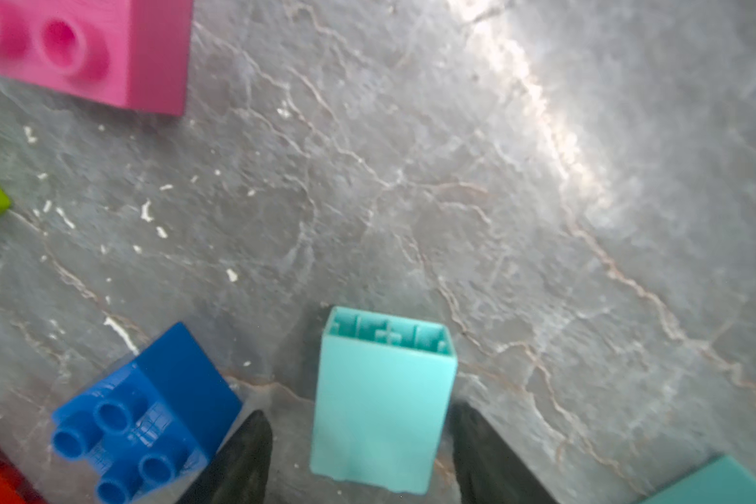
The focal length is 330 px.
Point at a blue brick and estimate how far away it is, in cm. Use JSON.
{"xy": [146, 425], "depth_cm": 8.1}
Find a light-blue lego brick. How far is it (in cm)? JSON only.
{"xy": [388, 362], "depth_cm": 7.7}
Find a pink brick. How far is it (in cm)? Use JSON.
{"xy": [72, 19], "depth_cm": 5.5}
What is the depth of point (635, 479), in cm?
9.6
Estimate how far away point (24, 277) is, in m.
0.097
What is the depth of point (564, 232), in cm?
8.0
